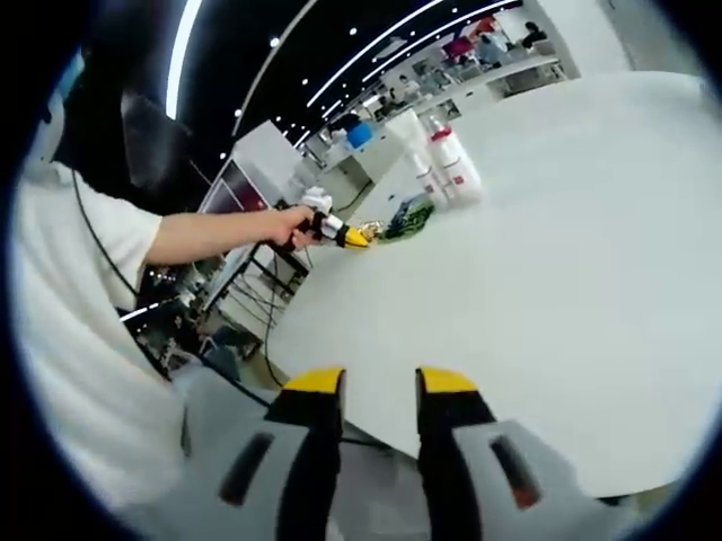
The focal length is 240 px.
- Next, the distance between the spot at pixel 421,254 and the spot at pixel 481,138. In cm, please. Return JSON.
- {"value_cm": 45.8}
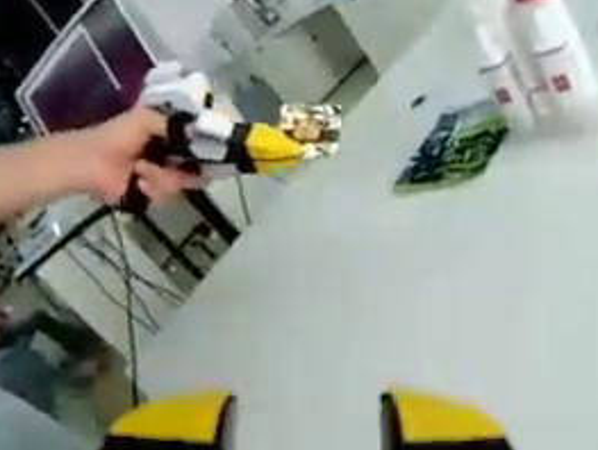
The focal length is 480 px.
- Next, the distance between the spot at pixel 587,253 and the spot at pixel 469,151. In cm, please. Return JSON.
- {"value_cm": 20.7}
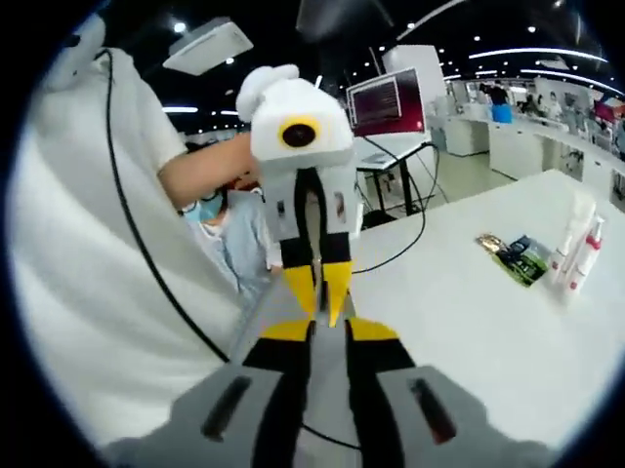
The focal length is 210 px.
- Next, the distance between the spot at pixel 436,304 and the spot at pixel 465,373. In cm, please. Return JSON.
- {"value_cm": 15.7}
